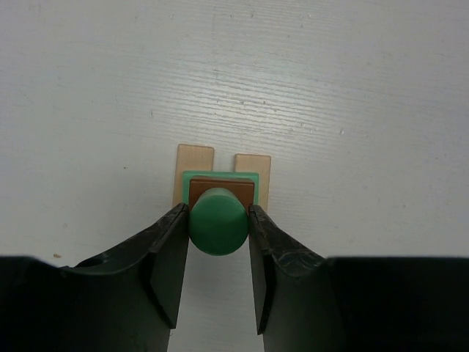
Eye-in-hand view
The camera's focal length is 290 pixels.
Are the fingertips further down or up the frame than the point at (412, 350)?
up
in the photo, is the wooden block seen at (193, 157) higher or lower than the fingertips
higher
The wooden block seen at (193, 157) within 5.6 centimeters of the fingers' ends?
no
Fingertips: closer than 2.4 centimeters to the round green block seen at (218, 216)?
yes
